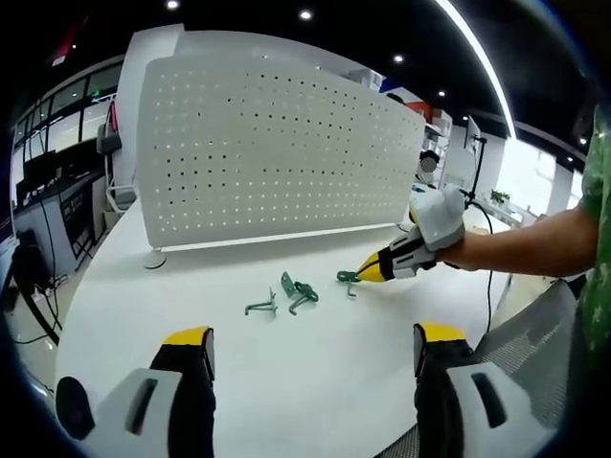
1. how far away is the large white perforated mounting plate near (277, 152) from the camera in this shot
36.0 centimetres.
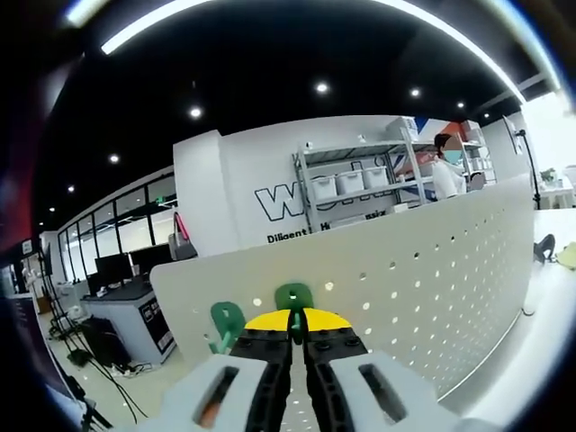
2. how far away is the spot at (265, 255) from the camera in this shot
12.3 centimetres.
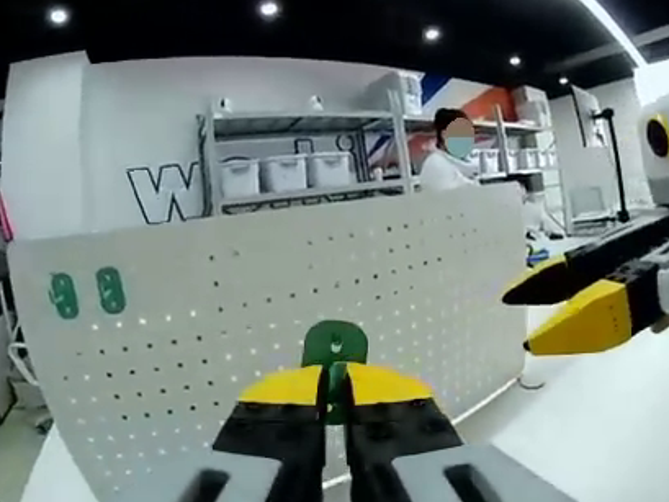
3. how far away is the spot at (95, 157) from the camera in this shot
213.3 centimetres.
